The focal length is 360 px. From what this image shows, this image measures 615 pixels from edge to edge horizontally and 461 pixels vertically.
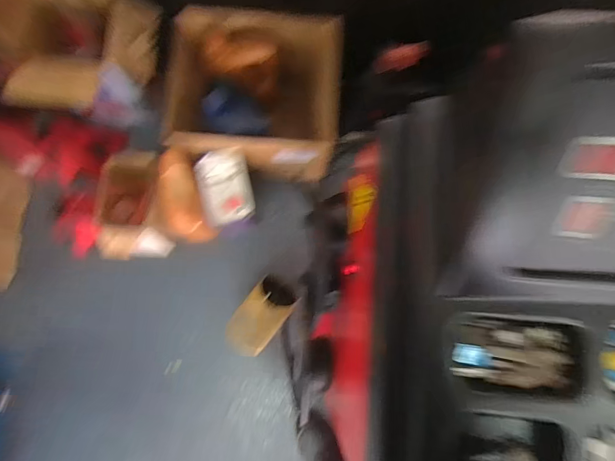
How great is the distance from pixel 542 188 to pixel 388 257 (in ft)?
0.577

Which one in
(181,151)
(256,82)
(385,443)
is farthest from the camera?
(256,82)

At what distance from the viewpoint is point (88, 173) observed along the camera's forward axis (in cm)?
104.5

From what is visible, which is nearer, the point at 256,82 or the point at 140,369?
the point at 256,82

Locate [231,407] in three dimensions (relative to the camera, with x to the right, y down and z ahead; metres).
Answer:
(-0.234, 0.545, 1.113)

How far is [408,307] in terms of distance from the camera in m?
0.392

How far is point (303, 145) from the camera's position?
102.9 centimetres

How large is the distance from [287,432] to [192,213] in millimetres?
735

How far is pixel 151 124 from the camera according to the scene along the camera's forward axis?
1027mm

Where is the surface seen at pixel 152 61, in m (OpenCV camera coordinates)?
(-0.398, -0.434, 0.924)

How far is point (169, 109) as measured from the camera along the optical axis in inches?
34.31

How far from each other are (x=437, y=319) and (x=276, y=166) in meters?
0.739

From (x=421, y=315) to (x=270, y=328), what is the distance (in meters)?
0.588

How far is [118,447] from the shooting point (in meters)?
1.085

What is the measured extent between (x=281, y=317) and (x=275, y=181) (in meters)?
0.387

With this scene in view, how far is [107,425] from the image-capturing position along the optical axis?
3.632ft

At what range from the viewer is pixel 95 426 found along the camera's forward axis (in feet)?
3.615

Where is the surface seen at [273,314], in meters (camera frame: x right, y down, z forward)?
(-0.086, 0.211, 0.910)

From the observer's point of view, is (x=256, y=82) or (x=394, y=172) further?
(x=256, y=82)

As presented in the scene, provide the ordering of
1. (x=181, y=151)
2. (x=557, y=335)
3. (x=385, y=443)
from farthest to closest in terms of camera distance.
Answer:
(x=181, y=151), (x=385, y=443), (x=557, y=335)

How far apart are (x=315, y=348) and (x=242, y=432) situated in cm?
50.6

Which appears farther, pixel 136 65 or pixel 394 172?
pixel 136 65

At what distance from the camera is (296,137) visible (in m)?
1.163
